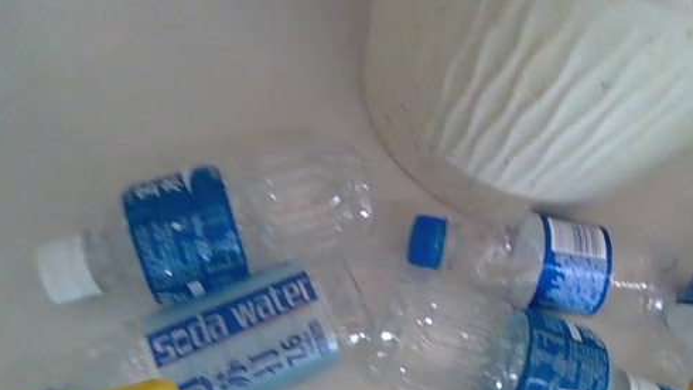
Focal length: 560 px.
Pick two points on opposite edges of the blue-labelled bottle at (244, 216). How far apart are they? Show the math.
Actual size ≈ 18.3 cm
Endpoints: (42, 277), (368, 180)
Apparent size = sqrt((368 - 42)^2 + (277 - 180)^2) = 340 px
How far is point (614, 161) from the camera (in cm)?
27.7
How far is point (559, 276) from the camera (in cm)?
30.7
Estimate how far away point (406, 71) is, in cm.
29.6
